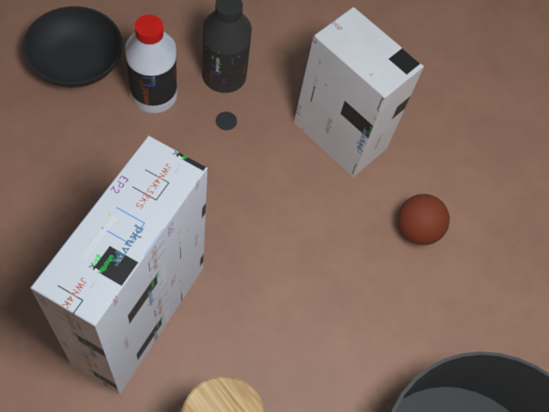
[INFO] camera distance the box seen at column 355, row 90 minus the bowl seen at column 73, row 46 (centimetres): -15.2
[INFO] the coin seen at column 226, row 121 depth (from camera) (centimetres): 89.4
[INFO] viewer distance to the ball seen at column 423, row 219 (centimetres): 80.4
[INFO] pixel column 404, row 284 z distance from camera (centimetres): 82.5
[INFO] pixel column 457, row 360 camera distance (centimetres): 68.2
